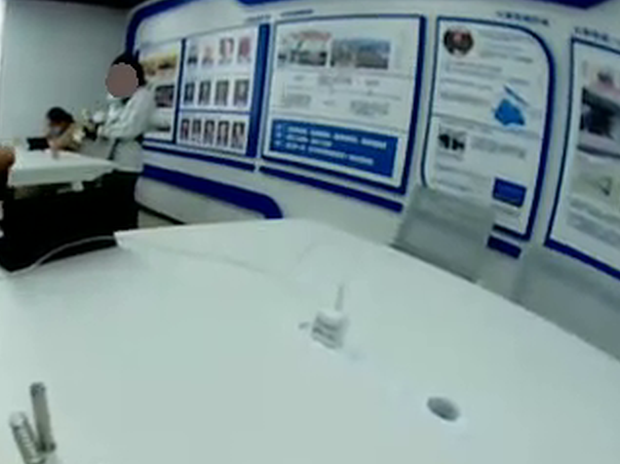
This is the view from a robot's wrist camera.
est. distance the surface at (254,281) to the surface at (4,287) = 15.1 in
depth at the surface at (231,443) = 11.3 in
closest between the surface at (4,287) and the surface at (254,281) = the surface at (4,287)
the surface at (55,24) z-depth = 142.8 in
